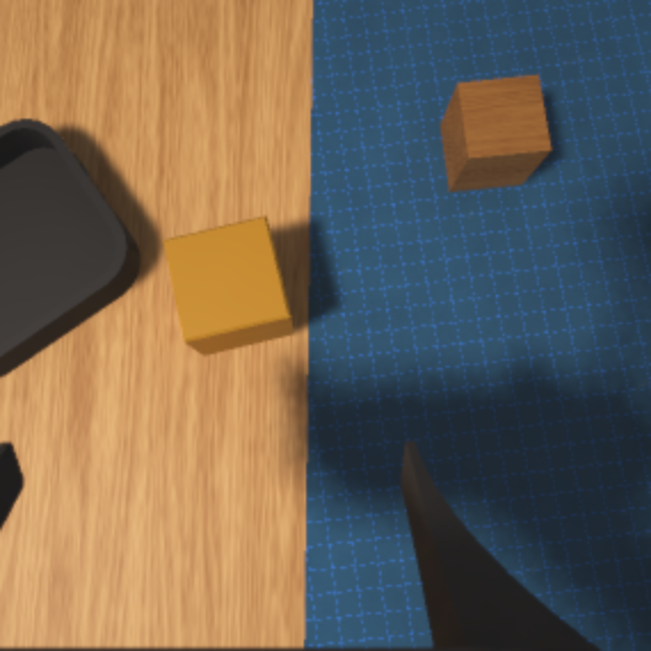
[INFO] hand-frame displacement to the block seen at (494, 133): Right by 11.4 cm, then up by 5.2 cm, then forward by 15.9 cm.
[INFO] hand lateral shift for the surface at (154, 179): Left by 5.1 cm.
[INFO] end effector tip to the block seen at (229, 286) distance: 10.8 cm.
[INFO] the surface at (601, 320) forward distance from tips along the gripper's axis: 13.4 cm.
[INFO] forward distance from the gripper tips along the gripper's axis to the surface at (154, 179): 19.1 cm.
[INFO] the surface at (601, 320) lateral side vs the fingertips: Right.
